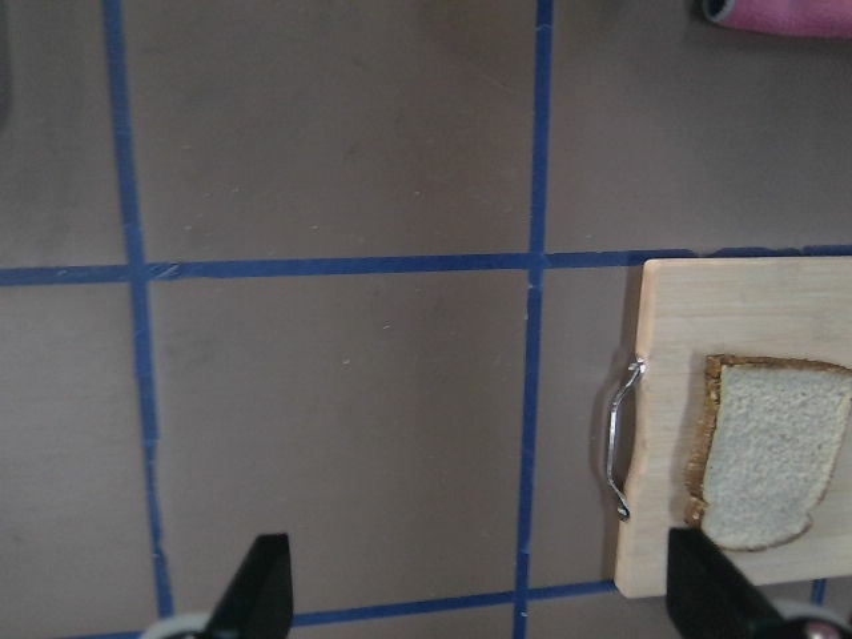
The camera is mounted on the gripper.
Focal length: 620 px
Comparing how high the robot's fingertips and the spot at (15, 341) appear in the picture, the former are lower.
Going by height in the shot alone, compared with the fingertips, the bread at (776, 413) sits higher.
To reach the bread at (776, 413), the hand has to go right.
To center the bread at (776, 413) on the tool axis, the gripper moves 22.2 cm to the right and 2.9 cm down.
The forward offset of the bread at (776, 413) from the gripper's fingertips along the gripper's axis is 25.2 cm.
